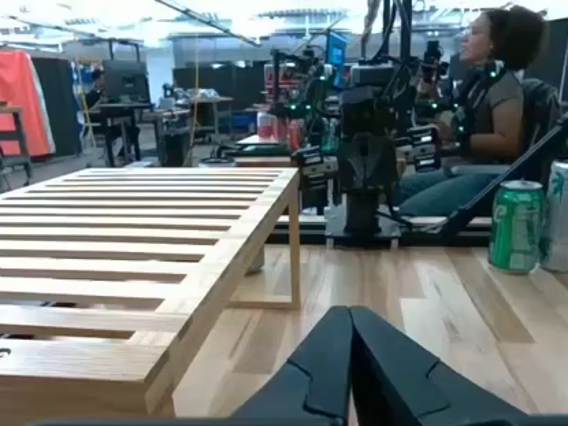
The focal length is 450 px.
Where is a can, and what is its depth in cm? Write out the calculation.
Position in the image: (516, 226)
Opposite edges: (512, 272), (521, 181)
Span in the image = √((521 − 512)² + (272 − 181)²) = 91 px
Physical span ≈ 12.7 cm
Distance = focal length × physical span ÷ span in the image = 450 × 12.7 ÷ 91 = 62.8 cm
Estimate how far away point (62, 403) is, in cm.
13.3
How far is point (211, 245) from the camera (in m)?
0.23
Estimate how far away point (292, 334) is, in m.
0.48
